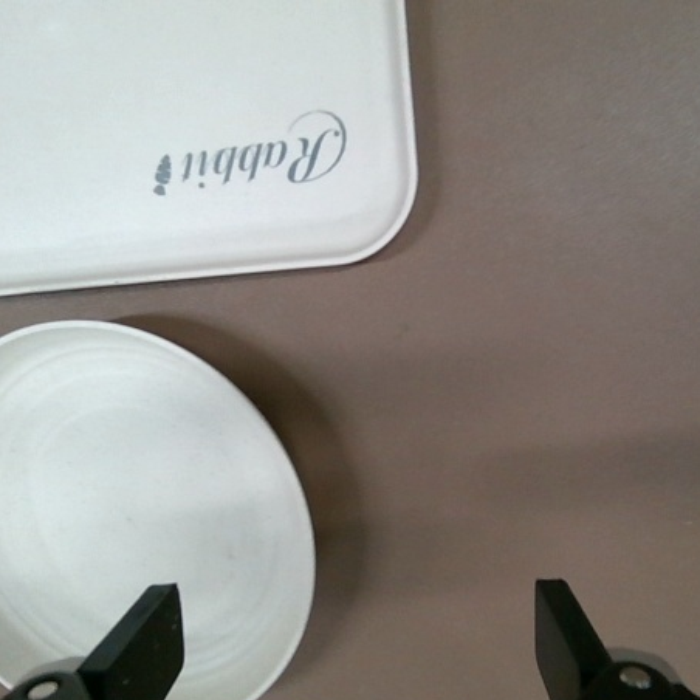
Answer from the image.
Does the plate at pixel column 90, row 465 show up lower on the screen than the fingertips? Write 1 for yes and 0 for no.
0.
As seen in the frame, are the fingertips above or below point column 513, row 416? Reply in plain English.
The fingertips appear below point column 513, row 416 in the frame.
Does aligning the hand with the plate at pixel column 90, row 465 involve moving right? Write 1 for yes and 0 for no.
0
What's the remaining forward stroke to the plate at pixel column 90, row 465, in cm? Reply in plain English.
The plate at pixel column 90, row 465 lies ahead of the gripper tips, along the gripper axis, by 12.2 cm.
